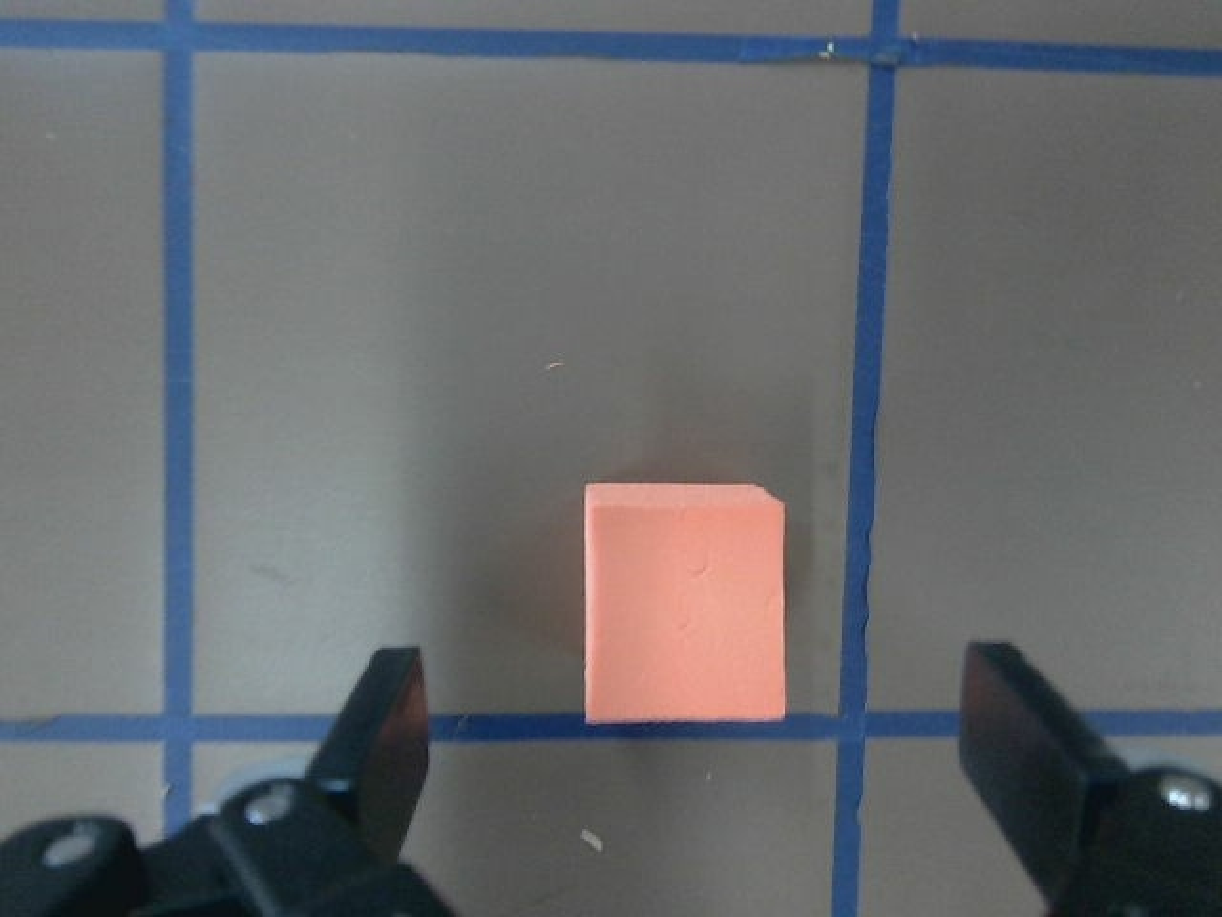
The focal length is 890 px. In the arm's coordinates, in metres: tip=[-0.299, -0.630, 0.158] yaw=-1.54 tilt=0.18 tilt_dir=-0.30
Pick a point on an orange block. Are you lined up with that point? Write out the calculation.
Orange block: at (684, 558)
Where the gripper would land: (654, 574)
Error right in the image ≈ 0.008 m
Error up in the image ≈ 0.005 m
Image right, in the arm's axes = (cos(yaw), sin(yaw)) = (cos(-1.54), sin(-1.54)) = (0.031, -1.000)
Image up, in the arm's axes = (-sin(yaw), cos(yaw)) = (1.000, 0.031)
Move = error right × image right + error up × image up = 0.008 × (0.031, -1.000) + 0.005 × (1.000, 0.031) = (0.005, -0.008) m
Target = tip + move = (-0.299, -0.630) + (0.005, -0.008) = (-0.294, -0.638) m
Distance to move = √(0.005² + (-0.008)²) = 0.009 m
Lined up (within 0.02 m)? 0.009 < 0.02, so yes
